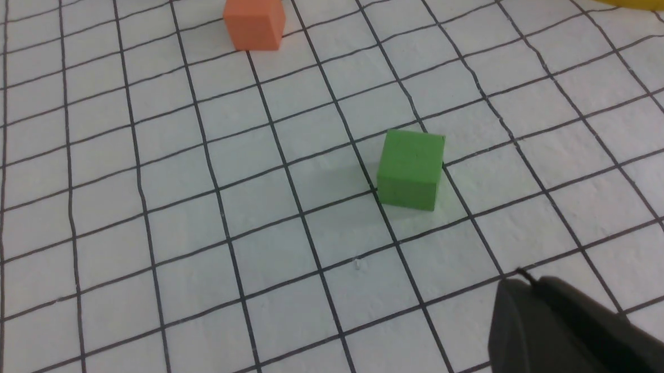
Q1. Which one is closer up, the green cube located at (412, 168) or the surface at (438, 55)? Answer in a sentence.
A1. When the green cube located at (412, 168) and the surface at (438, 55) are compared by distance to the camera, the closer is the green cube located at (412, 168).

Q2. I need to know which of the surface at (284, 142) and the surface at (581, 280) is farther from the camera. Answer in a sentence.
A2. Of the surface at (284, 142) and the surface at (581, 280), the one with the larger depth is the surface at (284, 142).

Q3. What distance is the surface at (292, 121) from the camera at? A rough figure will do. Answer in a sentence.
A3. The range from the camera to the surface at (292, 121) is 35 cm.

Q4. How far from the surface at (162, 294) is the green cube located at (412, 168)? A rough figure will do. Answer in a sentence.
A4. The straight-line distance between the green cube located at (412, 168) and the surface at (162, 294) is 16 cm.

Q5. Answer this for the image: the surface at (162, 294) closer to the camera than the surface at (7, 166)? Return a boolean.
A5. true

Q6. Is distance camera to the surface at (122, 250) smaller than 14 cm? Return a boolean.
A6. false

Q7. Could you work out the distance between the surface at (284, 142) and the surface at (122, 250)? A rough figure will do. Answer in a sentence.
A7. The distance of the surface at (284, 142) from the surface at (122, 250) is about 12 cm.

